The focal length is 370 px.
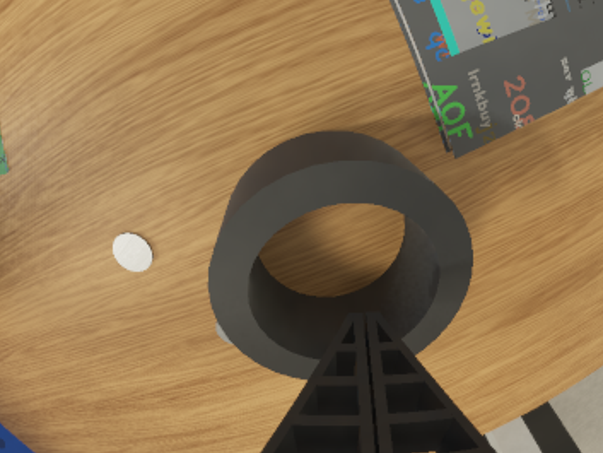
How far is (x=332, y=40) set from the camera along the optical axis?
14.2 cm

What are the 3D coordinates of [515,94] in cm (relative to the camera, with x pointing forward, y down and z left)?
(14.4, -6.0, -9.9)

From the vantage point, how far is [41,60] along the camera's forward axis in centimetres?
13.6

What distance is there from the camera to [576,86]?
142 millimetres

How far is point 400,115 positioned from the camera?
0.16 m

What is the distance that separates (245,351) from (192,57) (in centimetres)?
12.8

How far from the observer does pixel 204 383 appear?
0.23 metres

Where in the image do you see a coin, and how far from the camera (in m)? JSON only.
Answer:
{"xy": [132, 252], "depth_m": 0.181}

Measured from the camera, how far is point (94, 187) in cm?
16.6

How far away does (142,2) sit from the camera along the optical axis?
13.0cm

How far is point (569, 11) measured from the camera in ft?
0.41

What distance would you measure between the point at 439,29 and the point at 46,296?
0.26m

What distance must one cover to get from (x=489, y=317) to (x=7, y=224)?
1.007ft

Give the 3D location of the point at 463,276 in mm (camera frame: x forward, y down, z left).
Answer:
(142, 22, -66)

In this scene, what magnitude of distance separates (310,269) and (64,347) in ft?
0.60
